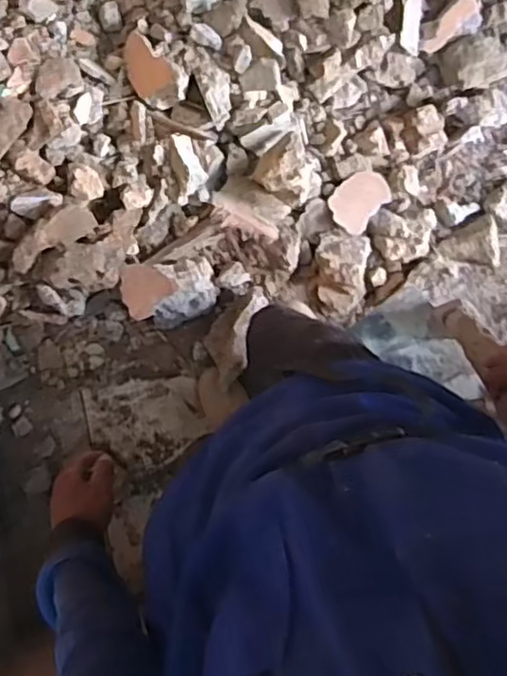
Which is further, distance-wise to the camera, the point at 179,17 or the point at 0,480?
the point at 0,480

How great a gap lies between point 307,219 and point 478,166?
42.3cm

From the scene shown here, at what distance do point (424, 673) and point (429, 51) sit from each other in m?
1.514

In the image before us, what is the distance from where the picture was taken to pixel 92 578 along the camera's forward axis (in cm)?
59.2

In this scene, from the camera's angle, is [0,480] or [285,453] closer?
[285,453]

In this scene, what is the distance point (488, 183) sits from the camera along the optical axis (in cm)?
155.8

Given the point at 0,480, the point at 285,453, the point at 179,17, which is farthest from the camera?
the point at 0,480

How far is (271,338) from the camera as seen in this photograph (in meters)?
0.912

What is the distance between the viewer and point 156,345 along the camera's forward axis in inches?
57.58

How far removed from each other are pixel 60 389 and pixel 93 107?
62.9 cm

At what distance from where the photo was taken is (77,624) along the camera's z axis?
0.548 meters

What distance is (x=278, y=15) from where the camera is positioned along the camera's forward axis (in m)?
1.297

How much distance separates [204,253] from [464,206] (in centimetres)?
59.3

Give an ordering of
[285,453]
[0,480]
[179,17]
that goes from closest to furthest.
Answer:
[285,453] → [179,17] → [0,480]

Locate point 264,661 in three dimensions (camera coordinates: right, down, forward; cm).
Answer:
(0.1, 13.2, 30.7)

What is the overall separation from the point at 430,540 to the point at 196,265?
1.135 m

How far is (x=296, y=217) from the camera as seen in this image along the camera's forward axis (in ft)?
4.874

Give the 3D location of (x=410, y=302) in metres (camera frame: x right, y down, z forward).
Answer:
(0.253, -0.072, 1.171)

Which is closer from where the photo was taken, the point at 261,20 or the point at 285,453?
the point at 285,453

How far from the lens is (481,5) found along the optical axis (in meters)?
1.608

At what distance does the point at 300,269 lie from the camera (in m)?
1.503

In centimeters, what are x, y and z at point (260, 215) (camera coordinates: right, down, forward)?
(0.8, -27.8, 143.4)

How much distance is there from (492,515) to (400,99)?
1.373 metres
